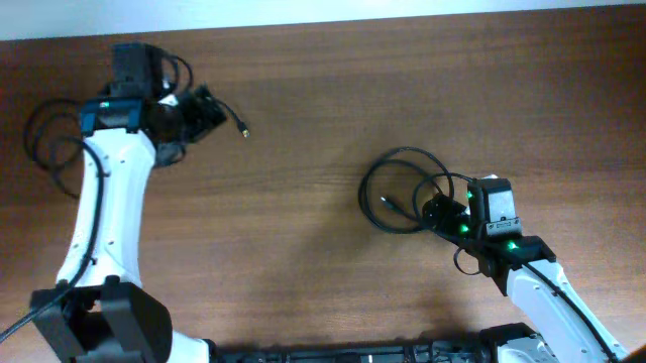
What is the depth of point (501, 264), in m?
0.61
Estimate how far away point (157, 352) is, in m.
0.46
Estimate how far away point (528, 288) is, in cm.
55.9
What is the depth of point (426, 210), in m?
0.85
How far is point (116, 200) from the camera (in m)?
0.47
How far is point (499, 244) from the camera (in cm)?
62.1
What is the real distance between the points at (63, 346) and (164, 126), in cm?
26.6
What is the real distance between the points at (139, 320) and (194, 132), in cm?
34.1
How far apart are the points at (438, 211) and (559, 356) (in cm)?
32.1
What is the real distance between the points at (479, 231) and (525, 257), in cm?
11.5
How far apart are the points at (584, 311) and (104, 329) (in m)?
0.51
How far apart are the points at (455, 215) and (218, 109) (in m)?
0.43
